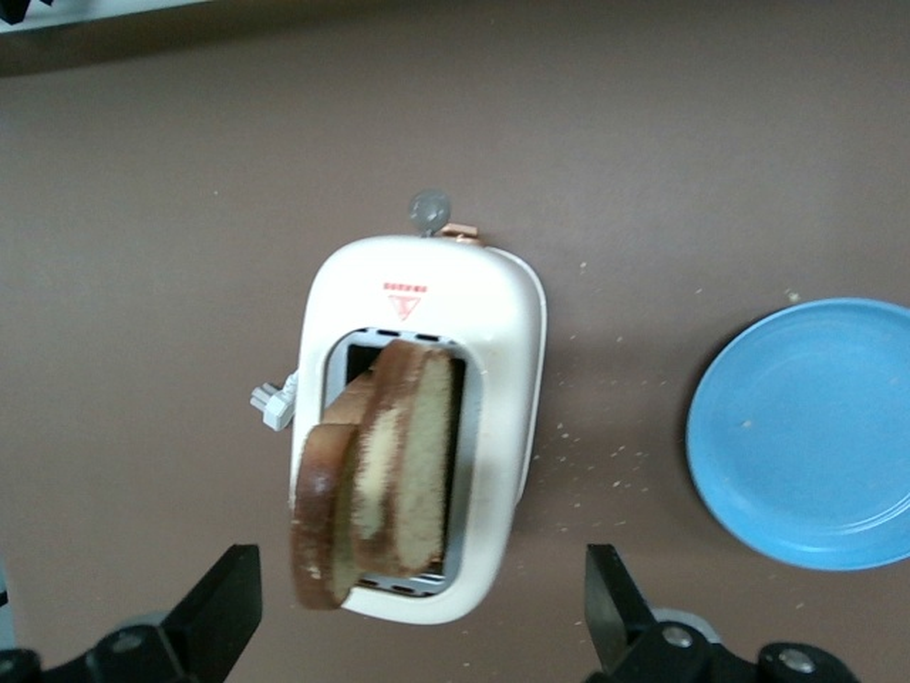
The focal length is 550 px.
To center the bread slice @ (403, 454) on the tool axis, the gripper moves 0.012 metres to the left and 0.015 metres up.
The blue plate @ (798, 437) is positioned to the gripper's right.
Along the tool axis, the bread slice @ (403, 454) sits beyond the tool tip by 0.056 metres.
The estimated depth of the blue plate from the camera is 0.410 metres.
